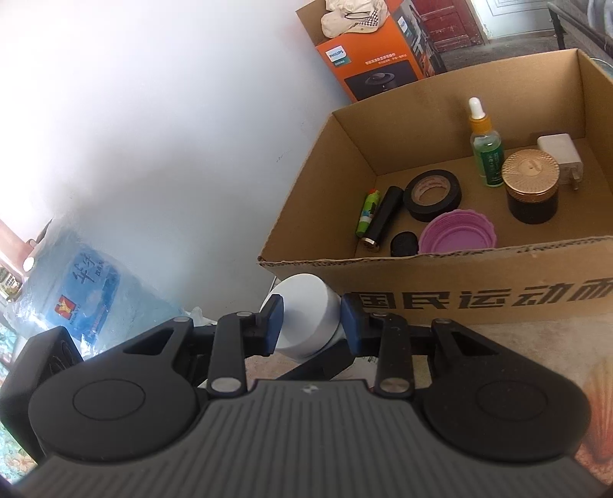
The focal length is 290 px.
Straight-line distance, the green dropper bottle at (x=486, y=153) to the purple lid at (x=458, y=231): 8cm.
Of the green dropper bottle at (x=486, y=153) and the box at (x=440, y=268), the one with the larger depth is the green dropper bottle.
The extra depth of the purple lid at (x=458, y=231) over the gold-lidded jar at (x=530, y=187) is 6cm.
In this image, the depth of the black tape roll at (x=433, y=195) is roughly 29cm.
